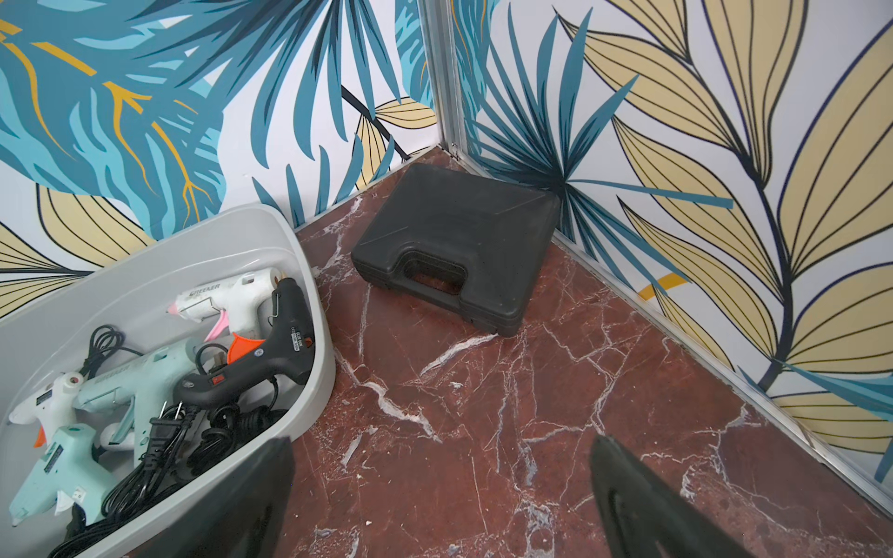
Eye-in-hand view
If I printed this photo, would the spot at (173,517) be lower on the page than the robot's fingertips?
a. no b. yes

b

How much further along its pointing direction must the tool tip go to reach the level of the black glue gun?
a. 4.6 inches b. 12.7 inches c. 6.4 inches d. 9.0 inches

d

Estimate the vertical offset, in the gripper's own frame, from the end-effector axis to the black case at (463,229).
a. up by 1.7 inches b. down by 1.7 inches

b

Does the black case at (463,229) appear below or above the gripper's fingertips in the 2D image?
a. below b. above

b

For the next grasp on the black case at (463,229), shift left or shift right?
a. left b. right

b

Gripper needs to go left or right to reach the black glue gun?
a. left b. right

a

